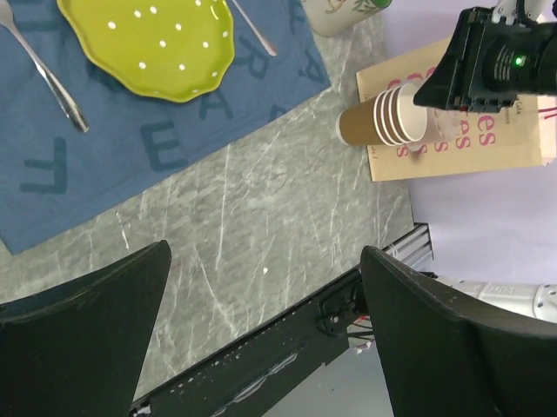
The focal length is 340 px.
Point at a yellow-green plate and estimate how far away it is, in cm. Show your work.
Pixel: (169, 48)
Opposite edges: (83, 51), (233, 51)
Apparent size = 233 − 83 = 150 px
Physical size ≈ 17.6 cm
Depth = focal length × physical size ÷ apparent size = 340 × 17.6 ÷ 150 = 39.9 cm
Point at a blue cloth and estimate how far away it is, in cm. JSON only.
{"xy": [63, 175], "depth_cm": 33.1}
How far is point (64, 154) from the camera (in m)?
0.33
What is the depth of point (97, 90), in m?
0.35
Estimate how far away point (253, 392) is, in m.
0.48
